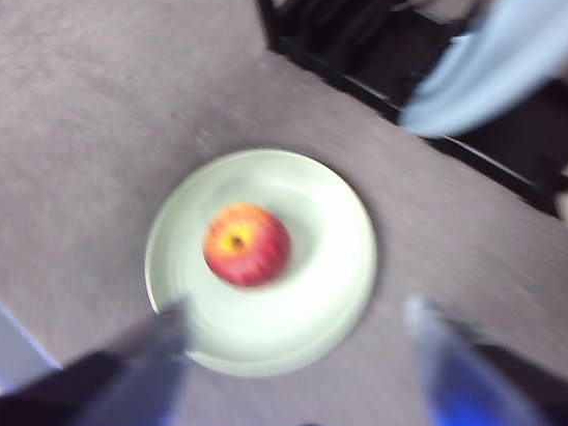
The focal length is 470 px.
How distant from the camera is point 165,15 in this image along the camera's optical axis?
541 mm

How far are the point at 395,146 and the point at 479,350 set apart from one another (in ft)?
1.28

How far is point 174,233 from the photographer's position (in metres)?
0.44

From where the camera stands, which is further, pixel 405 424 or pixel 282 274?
pixel 282 274

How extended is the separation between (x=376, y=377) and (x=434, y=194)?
0.37 m

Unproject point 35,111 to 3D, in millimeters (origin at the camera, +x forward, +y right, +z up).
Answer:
(522, -268, 110)

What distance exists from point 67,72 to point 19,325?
276 mm

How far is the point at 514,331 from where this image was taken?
0.38 m

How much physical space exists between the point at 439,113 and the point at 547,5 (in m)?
0.09

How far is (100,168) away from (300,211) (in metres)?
0.21

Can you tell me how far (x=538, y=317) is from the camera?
0.38 meters

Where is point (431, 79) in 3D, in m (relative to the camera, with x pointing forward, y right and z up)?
(0.417, 0.133, 0.120)

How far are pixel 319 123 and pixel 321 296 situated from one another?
17.5cm

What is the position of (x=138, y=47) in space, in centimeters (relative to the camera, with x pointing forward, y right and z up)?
(53.2, -16.2, 18.5)

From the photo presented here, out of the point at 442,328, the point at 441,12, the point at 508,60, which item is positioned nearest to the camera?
the point at 442,328

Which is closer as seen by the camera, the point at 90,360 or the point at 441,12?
the point at 90,360

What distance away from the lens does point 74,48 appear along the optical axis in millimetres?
543

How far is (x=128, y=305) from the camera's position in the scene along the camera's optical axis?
436 millimetres

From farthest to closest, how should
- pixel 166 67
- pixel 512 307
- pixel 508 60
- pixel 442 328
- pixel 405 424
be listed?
pixel 166 67 → pixel 512 307 → pixel 508 60 → pixel 442 328 → pixel 405 424

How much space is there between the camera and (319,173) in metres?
0.43

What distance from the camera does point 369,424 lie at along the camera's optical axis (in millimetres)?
71

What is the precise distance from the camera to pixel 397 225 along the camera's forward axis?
425 millimetres

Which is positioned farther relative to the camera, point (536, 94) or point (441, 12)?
point (441, 12)
